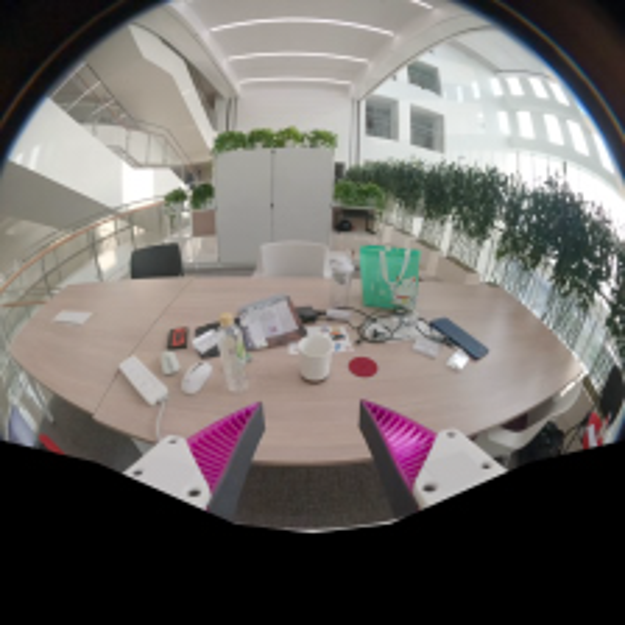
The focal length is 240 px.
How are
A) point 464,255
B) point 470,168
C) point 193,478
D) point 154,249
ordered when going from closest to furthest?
point 193,478
point 154,249
point 470,168
point 464,255

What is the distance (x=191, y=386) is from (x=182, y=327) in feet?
1.047

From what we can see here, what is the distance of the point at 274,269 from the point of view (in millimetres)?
1386

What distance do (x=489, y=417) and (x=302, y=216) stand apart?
9.971 ft

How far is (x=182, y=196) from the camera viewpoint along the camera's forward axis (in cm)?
276.8

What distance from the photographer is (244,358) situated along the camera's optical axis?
569 mm

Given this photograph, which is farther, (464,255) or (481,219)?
(464,255)

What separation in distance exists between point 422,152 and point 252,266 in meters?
5.843

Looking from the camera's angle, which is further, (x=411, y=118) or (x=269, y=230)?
(x=411, y=118)

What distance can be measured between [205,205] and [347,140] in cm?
595.6

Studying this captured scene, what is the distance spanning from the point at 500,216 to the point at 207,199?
3903mm

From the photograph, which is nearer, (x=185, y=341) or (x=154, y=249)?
(x=185, y=341)

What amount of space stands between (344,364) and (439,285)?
922mm

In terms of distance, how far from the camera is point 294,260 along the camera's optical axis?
53.98 inches

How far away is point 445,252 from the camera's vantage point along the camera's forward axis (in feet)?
11.332

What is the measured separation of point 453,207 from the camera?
3.002 meters

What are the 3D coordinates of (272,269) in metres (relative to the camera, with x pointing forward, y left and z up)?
(1.386, 0.235, 0.242)

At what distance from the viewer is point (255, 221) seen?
3.024 metres

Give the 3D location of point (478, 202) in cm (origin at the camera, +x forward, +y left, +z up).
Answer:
(242.5, -219.7, 144.3)

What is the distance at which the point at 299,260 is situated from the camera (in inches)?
54.01

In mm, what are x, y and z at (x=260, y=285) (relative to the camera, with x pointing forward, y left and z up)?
(1207, 261, 127)

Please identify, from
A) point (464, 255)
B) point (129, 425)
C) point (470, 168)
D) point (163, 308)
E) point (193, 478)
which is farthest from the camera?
point (464, 255)

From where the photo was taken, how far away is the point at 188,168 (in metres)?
5.336
